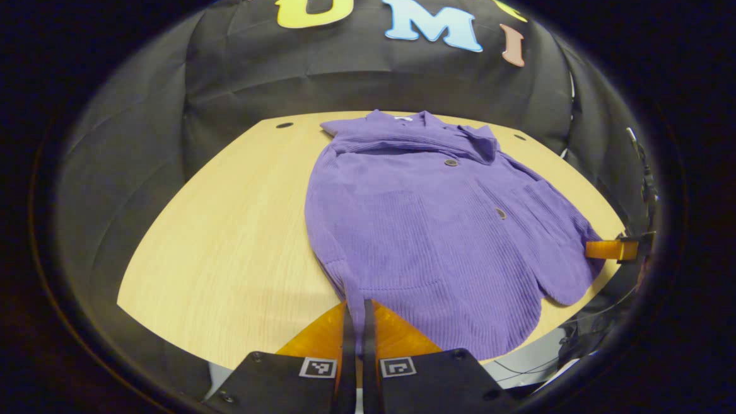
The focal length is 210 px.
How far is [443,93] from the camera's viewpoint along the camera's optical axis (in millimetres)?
651

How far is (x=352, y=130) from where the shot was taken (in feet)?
1.282

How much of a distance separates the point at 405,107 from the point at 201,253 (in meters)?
0.818

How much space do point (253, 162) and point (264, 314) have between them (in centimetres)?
35.5

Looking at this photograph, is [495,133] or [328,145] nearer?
[328,145]

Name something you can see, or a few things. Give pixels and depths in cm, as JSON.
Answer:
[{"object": "light wooden table", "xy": [226, 235], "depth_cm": 21.0}, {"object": "purple shirt", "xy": [434, 235], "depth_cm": 21.2}]

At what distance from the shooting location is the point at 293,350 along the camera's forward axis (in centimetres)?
7.2

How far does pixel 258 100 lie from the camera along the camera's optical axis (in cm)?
63.4

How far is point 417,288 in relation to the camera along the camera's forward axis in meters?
0.159

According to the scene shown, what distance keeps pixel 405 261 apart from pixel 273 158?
35.6 cm

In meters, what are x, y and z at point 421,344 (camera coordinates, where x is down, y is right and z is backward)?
(0.082, 0.030, -0.080)

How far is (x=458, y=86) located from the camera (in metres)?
0.620

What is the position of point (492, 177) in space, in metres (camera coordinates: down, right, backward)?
(-0.063, 0.227, -0.315)

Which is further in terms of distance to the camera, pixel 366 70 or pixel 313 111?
pixel 313 111

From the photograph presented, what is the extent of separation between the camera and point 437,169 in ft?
1.074

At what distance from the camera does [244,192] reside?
28.4cm

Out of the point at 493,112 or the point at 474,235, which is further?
the point at 493,112

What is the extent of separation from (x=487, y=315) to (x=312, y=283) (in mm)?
166
